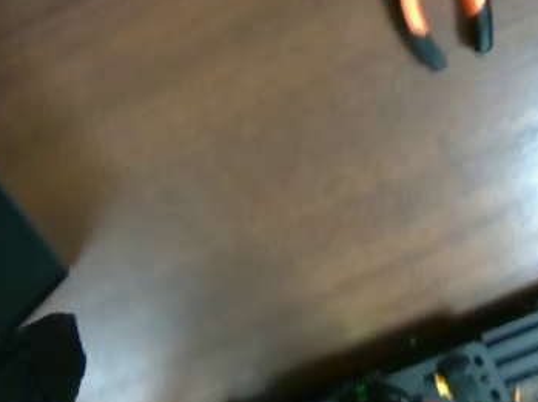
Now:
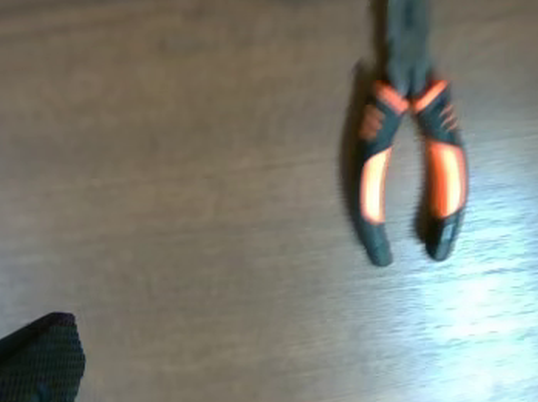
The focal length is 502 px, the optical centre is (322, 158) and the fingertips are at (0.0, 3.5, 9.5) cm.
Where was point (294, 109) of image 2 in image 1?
out of view
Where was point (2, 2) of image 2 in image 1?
out of view
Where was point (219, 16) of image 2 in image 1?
out of view
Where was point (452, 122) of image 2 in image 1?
out of view
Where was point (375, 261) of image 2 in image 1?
[433, 69]
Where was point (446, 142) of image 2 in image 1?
out of view
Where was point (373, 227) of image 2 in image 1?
[423, 39]
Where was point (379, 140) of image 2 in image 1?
out of view
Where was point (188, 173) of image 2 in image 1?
[277, 47]
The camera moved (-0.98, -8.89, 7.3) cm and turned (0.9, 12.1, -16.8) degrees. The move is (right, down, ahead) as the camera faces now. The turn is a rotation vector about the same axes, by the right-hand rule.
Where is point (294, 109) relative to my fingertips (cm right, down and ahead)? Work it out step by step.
Same point in image 1: out of view, so can't triangulate
Depth ≈ 23.3 cm
Right of the camera = (x − centre x) × depth / focal length = (294 − 322) × 23.3 / 502 = -1.3 cm
Down from the camera = (y − centre y) × depth / focal length = (109 − 158) × 23.3 / 502 = -2.3 cm
From the fingertips = (right, down, depth) − fingertips = (-1.3, -2.3, 23.3) − (0.0, 3.5, 9.5) = (-1.3, -5.8, 13.8) cm
Would the fingertips close on that exact spot? no
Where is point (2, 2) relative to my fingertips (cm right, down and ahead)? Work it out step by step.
Same point in image 1: out of view, so can't triangulate
Depth ≈ 20.7 cm
Right of the camera ≈ -13.4 cm
Down from the camera ≈ -6.5 cm
From the fingertips = (right, down, depth) − fingertips = (-13.4, -6.5, 20.7) − (0.0, 3.5, 9.5) = (-13.4, -10.0, 11.2) cm
Would the fingertips close on that exact spot? no
